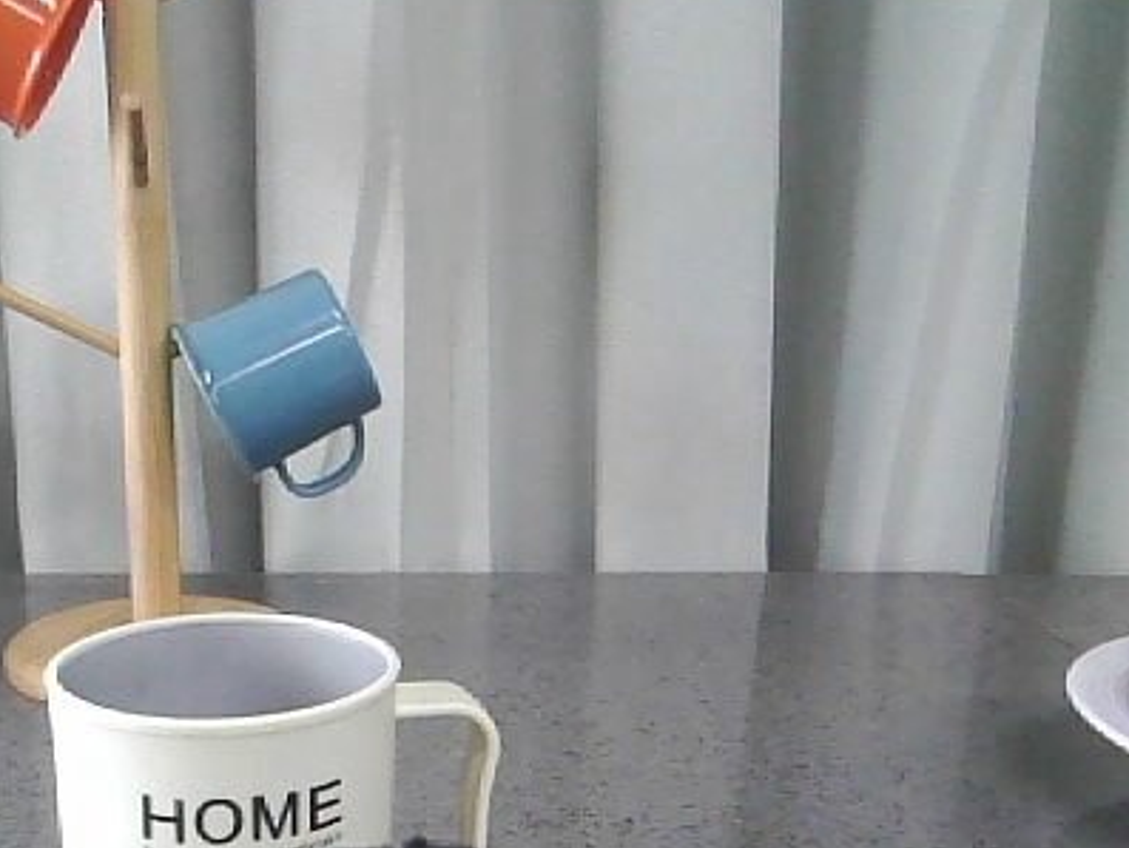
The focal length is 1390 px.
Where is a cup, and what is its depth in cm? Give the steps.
Location: (280, 365)
Edges: (222, 423), (362, 353)
Apparent size = √((362 − 222)² + (423 − 353)²) = 157 px
True size ≈ 6.5 cm
Distance = focal length × true size ÷ apparent size = 1390 × 6.5 ÷ 157 = 57.5 cm
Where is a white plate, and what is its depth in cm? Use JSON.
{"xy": [1107, 692], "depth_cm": 48.7}
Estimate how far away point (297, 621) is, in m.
0.360
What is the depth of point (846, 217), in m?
0.721
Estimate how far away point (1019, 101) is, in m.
0.686
